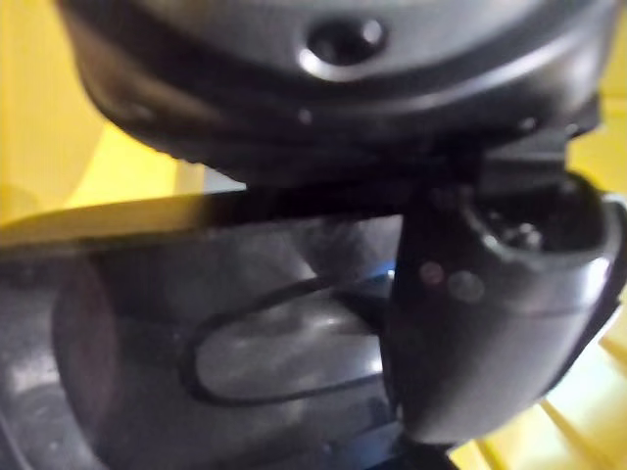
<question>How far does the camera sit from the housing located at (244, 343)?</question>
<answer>It's about 9.3 cm away.</answer>
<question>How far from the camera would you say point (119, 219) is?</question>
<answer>About 8.1 cm.</answer>
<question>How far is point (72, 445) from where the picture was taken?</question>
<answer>Somewhere near 8.2 cm.</answer>
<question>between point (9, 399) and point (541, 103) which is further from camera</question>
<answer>Point (9, 399), I'd say.</answer>
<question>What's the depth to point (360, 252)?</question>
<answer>Roughly 9.1 cm from the viewpoint.</answer>
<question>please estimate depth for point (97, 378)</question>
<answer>Its depth is about 8.2 cm.</answer>
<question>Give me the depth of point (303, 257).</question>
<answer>The depth is 8.8 cm.</answer>
